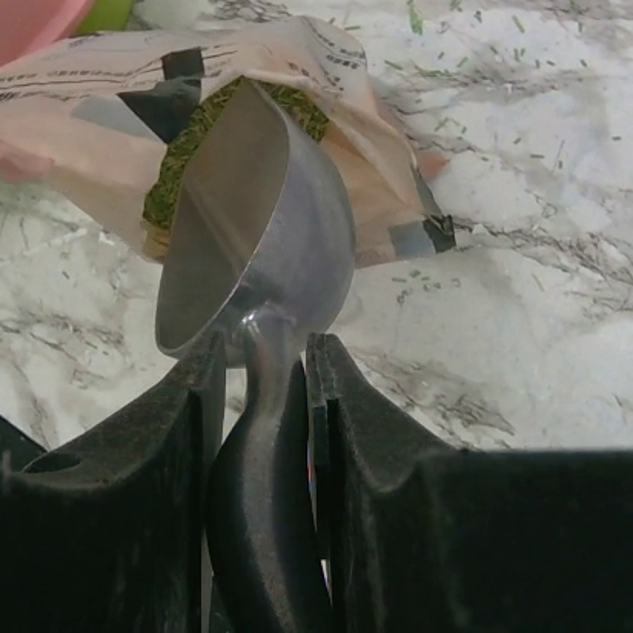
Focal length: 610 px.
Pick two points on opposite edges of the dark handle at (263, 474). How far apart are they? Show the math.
True size ~ 1.7 cm
Endpoints: (210, 481), (306, 470)
Apparent size = sqrt((306 - 210)**2 + (481 - 470)**2) = 97 px
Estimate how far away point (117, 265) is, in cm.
46.2
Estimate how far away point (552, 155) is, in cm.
37.3
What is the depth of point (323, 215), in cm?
17.0
